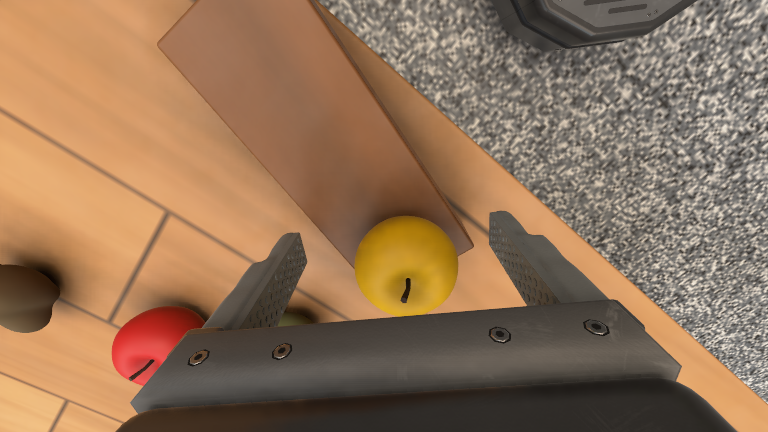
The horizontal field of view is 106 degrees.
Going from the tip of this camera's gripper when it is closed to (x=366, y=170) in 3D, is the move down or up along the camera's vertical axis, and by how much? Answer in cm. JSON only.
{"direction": "up", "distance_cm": 3.7}

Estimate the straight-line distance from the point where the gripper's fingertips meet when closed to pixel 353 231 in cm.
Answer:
2.6

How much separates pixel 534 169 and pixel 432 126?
1038 millimetres

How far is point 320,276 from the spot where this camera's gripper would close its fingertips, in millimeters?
92

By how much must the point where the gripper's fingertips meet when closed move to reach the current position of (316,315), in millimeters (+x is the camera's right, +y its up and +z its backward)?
(-62, -70, -80)

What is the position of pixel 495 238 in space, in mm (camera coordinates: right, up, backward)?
(56, -11, -147)

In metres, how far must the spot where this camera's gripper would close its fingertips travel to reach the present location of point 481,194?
0.075

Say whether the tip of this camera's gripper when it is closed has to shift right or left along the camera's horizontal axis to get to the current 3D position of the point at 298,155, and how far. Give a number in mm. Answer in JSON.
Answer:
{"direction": "left", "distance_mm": 51}

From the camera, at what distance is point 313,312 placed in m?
0.242

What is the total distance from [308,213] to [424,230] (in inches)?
2.72

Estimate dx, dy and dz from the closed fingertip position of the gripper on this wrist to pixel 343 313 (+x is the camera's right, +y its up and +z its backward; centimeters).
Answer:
(-3.9, -6.8, -7.9)

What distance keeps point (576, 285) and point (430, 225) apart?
0.066 m

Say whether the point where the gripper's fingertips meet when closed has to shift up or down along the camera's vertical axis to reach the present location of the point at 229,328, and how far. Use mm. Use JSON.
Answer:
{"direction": "down", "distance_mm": 25}

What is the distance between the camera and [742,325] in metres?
1.351

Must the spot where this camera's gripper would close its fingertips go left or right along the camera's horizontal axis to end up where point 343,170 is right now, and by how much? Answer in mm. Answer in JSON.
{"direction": "left", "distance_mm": 28}

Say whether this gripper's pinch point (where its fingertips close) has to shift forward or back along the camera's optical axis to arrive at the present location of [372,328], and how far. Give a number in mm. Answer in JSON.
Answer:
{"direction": "back", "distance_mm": 91}

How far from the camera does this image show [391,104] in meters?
0.177

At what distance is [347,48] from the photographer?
0.165 meters

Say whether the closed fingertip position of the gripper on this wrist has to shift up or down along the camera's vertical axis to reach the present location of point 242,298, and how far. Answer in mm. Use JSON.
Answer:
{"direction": "down", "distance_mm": 19}

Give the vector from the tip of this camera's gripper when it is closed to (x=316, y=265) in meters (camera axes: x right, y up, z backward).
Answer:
(-0.057, -0.025, -0.060)
